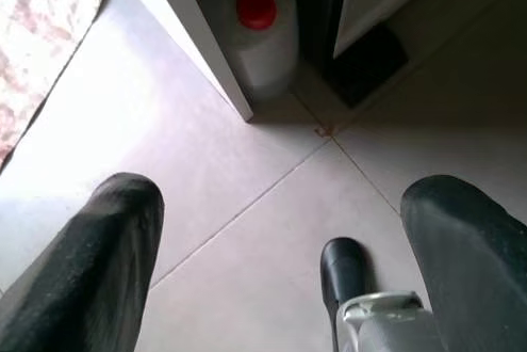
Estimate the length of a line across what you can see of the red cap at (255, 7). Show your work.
Physical size ≈ 4.1 cm
Endpoints: (236, 7), (275, 7)
Size in pixels = 275 - 236 = 39 px
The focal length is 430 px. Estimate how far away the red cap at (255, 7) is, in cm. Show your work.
Distance = focal length * physical size / size in pixels = 430 * 4.1 / 39 = 45.2 cm
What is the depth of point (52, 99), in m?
0.721
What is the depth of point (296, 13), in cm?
47.9
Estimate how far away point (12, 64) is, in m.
0.732
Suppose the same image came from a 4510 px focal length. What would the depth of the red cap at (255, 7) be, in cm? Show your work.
Distance = focal length * physical size / size in pixels = 4510 * 4.1 / 39 = 474.1 cm
